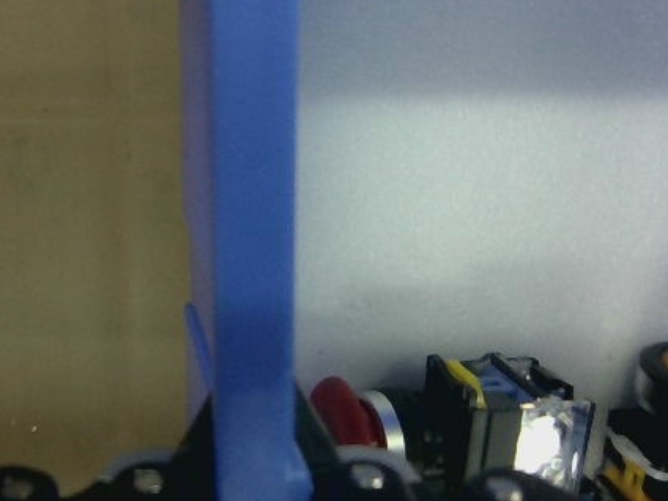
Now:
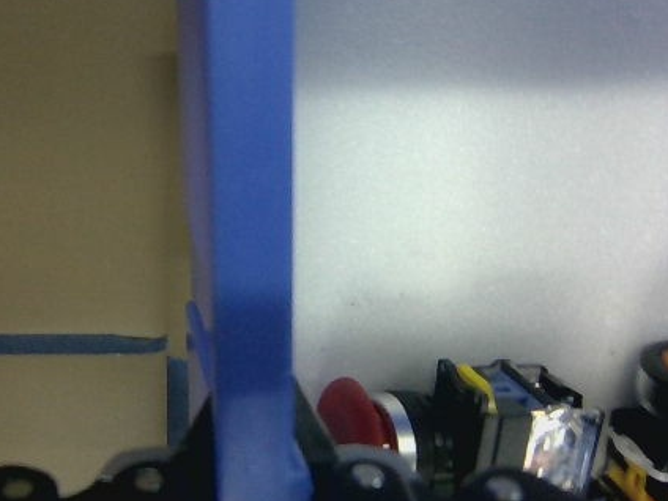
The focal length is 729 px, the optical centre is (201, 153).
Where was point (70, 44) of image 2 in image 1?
out of view
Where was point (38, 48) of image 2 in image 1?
out of view
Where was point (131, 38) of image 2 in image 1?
out of view
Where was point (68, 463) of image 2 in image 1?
out of view
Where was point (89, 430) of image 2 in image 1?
out of view
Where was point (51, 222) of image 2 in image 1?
out of view
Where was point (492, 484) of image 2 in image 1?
on the gripper
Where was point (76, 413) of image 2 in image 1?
out of view
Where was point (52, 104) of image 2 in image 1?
out of view
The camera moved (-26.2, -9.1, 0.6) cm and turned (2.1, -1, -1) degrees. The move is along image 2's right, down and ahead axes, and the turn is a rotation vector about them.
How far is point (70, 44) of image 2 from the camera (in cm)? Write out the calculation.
Match in image 1: out of view, so can't triangulate
Depth by eye: about 30.3 cm
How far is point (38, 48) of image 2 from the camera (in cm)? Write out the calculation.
Match in image 1: out of view, so can't triangulate
Depth by eye: about 30.3 cm
